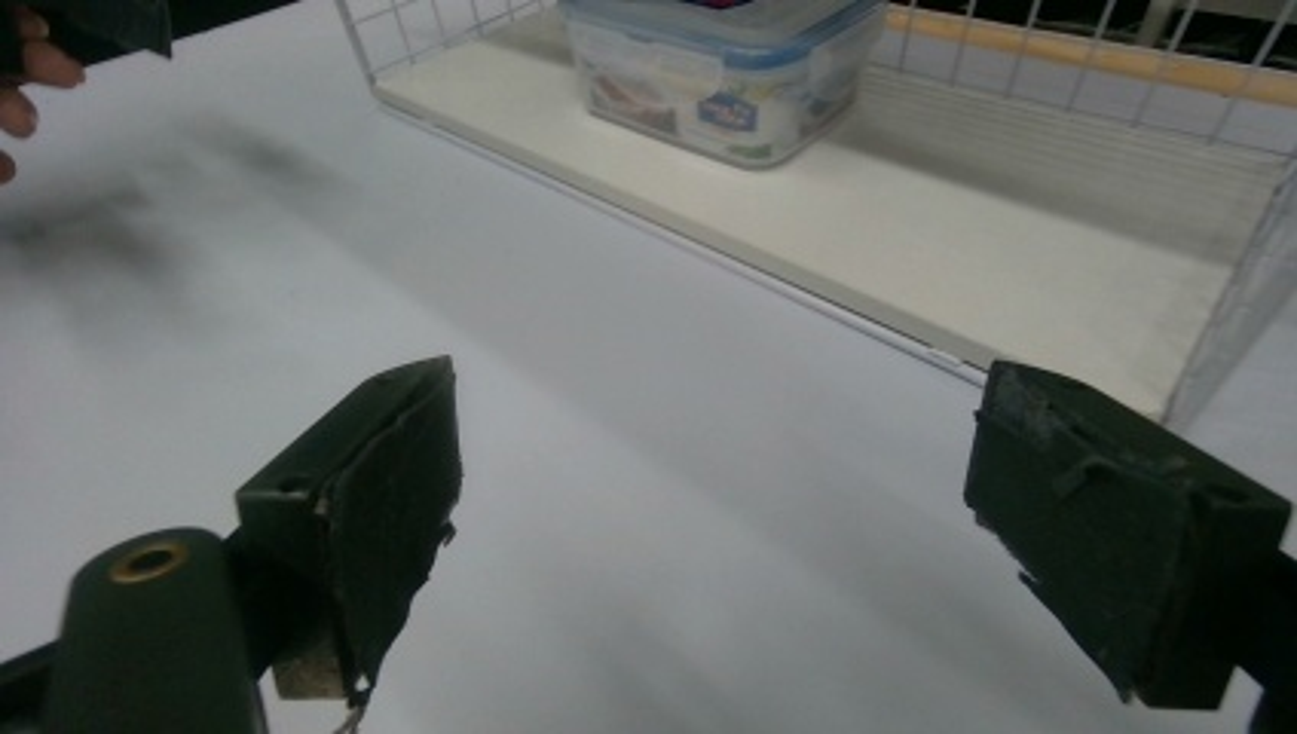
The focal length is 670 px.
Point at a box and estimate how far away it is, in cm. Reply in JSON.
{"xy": [726, 74], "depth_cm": 24.2}
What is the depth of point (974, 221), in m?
0.238
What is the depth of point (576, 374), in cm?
22.0
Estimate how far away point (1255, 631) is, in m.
0.063
